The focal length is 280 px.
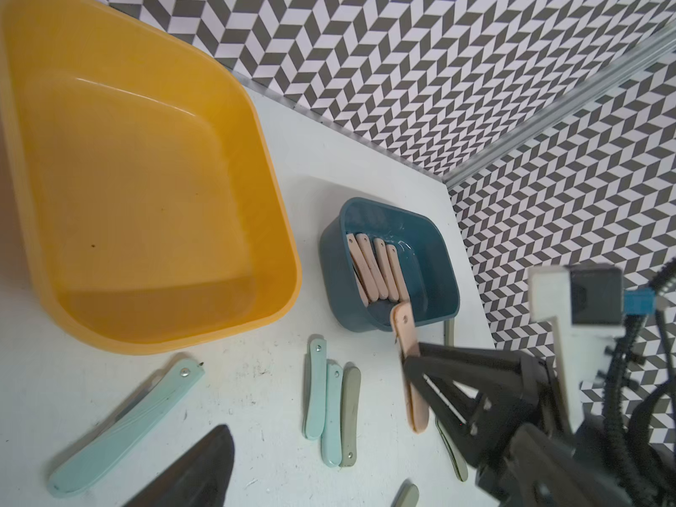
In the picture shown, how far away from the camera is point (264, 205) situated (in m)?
0.292

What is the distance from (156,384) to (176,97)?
25.5cm

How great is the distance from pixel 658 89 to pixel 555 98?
0.524 feet

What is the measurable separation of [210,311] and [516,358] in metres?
0.258

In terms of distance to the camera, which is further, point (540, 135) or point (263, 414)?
point (540, 135)

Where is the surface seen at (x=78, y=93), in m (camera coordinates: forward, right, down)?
(0.263, -0.220, -0.127)

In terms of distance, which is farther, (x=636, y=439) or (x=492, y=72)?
(x=492, y=72)

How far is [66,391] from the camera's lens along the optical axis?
7.82 inches

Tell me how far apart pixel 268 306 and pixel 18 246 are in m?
0.174

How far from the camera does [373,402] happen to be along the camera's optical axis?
36.4 cm

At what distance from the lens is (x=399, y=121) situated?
0.567 metres

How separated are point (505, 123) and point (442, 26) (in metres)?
0.328

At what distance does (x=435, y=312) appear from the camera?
48.2 centimetres

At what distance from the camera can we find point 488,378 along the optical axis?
178 millimetres

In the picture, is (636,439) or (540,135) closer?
(636,439)

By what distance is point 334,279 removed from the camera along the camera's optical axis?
34.3 centimetres

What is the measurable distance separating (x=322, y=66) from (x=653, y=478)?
516mm

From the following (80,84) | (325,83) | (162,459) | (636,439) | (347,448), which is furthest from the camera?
(325,83)

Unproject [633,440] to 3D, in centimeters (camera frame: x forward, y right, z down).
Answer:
(15.3, 17.6, 10.4)

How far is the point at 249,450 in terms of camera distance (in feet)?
0.833

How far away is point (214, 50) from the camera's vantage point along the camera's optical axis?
1.257ft

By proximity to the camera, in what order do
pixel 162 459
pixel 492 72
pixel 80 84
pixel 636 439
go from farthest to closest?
pixel 492 72, pixel 80 84, pixel 162 459, pixel 636 439

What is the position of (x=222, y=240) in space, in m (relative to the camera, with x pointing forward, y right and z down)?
(0.299, -0.117, -0.011)
